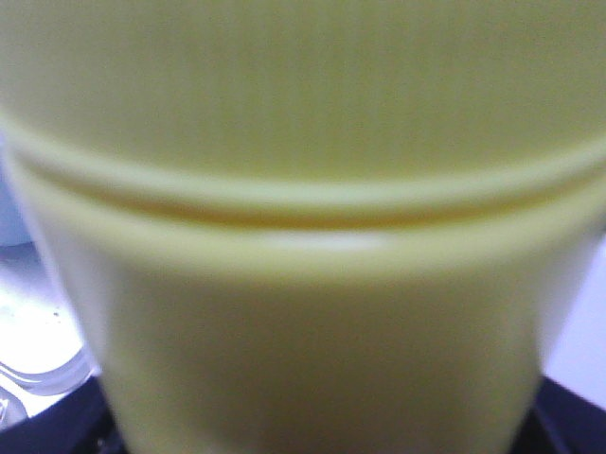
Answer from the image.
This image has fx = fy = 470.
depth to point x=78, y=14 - 19.6 cm
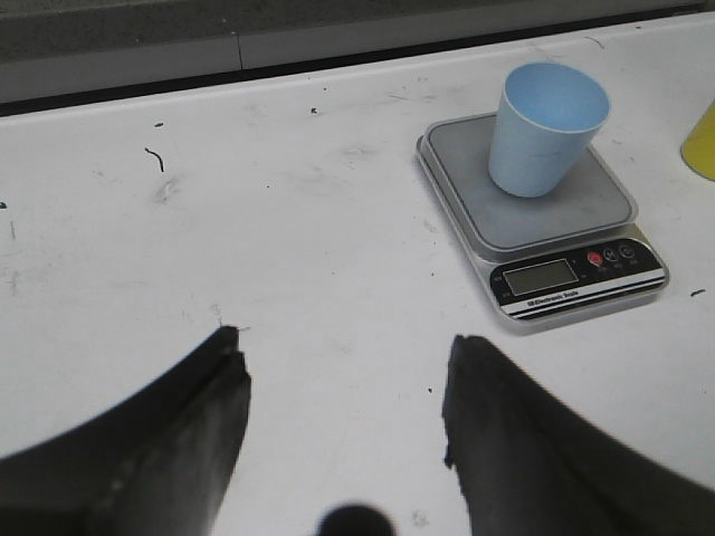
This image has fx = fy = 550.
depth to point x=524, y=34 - 64.8 cm
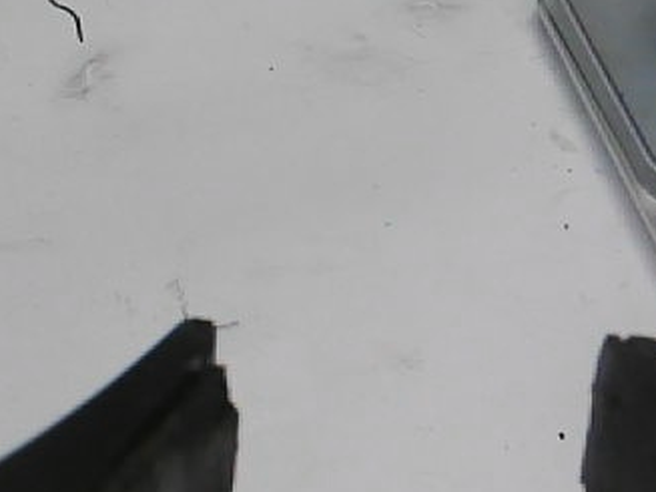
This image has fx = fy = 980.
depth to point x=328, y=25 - 49.8 cm
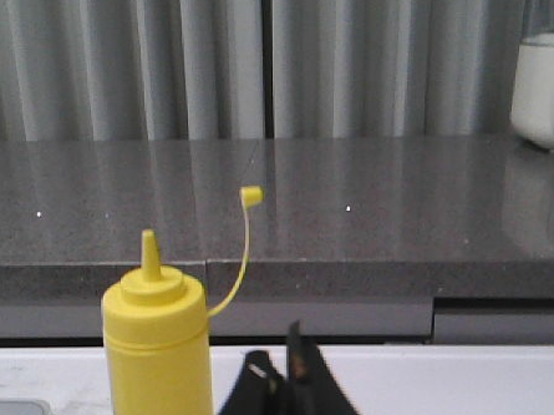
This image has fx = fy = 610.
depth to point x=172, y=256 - 61.4 cm
